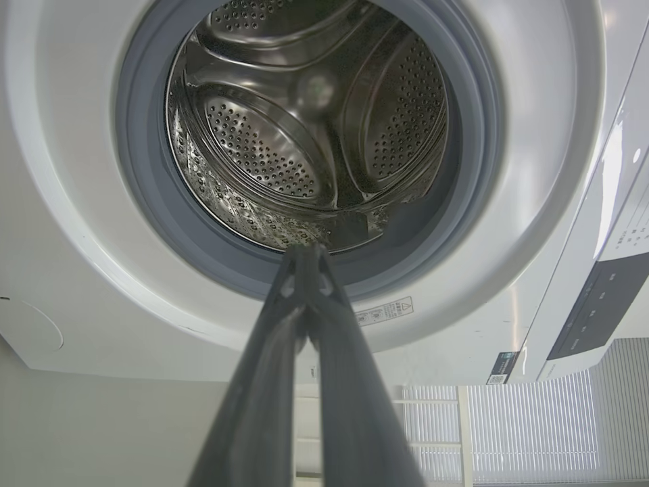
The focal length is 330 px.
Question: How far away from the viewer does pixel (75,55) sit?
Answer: 0.255 meters.

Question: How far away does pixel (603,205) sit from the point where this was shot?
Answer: 0.299 meters.

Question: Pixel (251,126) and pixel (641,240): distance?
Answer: 0.615 meters.

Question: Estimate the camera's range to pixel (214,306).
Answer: 0.409 meters.

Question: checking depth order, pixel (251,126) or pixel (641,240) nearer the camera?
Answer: Pixel (641,240).

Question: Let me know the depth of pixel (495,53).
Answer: 0.247 meters.

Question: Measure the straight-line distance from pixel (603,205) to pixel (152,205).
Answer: 0.426 meters.

